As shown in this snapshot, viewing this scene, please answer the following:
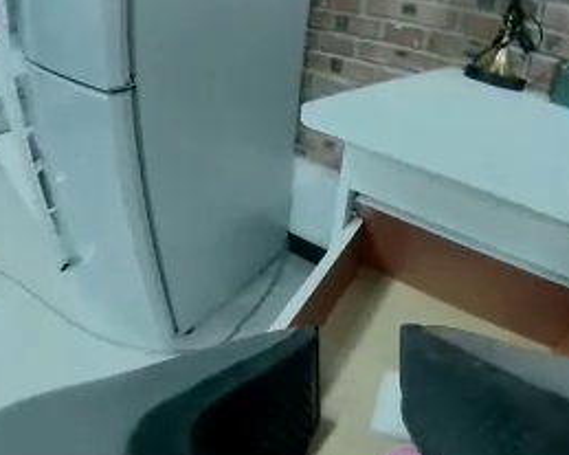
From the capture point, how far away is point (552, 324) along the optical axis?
0.313 m

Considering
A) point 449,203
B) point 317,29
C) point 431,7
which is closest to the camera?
point 449,203

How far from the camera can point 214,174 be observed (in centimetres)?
77.5

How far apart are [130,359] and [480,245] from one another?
3.178ft

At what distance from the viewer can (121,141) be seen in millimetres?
547

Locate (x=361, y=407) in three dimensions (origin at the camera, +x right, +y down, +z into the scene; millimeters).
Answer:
(78, 203, 349)

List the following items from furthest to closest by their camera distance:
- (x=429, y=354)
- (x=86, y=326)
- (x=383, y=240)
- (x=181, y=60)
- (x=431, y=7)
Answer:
1. (x=86, y=326)
2. (x=431, y=7)
3. (x=181, y=60)
4. (x=383, y=240)
5. (x=429, y=354)

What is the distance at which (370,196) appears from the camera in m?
0.341

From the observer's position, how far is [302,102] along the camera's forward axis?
1010 millimetres

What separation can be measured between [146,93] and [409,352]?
583 millimetres

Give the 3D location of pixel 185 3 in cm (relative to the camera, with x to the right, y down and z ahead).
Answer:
(-18.9, -37.9, 50.1)

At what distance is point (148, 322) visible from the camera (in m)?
0.872

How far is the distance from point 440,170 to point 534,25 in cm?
65.6

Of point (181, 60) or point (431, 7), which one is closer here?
point (181, 60)

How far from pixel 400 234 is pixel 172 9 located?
513mm

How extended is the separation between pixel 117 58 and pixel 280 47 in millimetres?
427

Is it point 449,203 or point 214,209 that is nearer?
point 449,203

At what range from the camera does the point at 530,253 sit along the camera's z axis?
0.258 metres

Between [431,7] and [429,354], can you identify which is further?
[431,7]

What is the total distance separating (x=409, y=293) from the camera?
1.428ft

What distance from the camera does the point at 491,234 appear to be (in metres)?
0.273

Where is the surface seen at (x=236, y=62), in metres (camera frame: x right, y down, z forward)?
(-0.115, -0.350, 0.668)

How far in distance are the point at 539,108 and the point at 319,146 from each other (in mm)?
682
